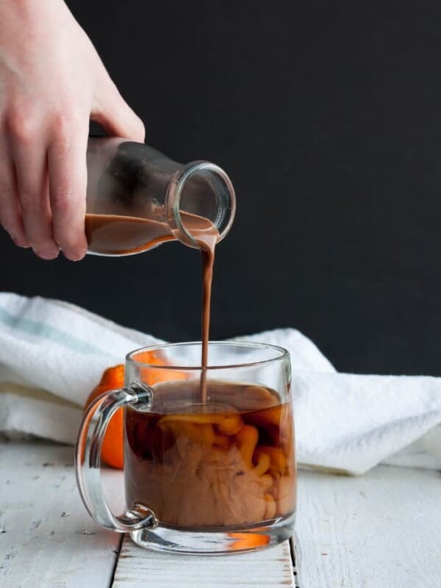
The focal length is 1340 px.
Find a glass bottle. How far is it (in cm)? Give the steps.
Location: (151, 198)
Edges: (87, 192), (234, 208)
Apparent span = sqrt((234 - 87)**2 + (208 - 192)**2) = 148 px
Physical span ~ 8.0 cm
Distance from the camera = focal length * physical span / apparent span = 1340 * 8.0 / 148 = 72.4 cm
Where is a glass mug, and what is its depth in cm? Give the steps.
Location: (199, 450)
Edges: (133, 540), (274, 346)
Apparent span = sqrt((274 - 133)**2 + (540 - 346)**2) = 240 px
Physical span ~ 11.8 cm
Distance from the camera = focal length * physical span / apparent span = 1340 * 11.8 / 240 = 65.9 cm
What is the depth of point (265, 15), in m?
1.009
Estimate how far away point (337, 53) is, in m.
1.010
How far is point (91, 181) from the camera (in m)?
0.725
